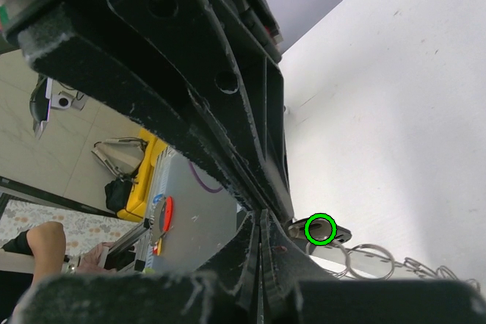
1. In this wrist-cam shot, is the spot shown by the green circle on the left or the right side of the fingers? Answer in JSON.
{"estimate": "right"}
